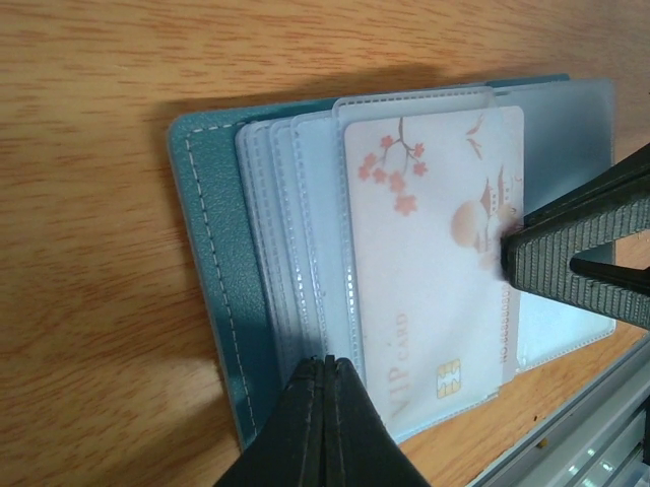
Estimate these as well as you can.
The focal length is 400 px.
Is distance camera to the white blossom card at (432, 274) smaller than 2 in?

No

dist the white blossom card at (432, 274) to the surface at (293, 352), in inches?

1.6 in

Depth reading at the surface at (586, 228), in inches?

4.0 in

So how far away from us is the surface at (274, 72) in this picture, in inches?

3.5 in

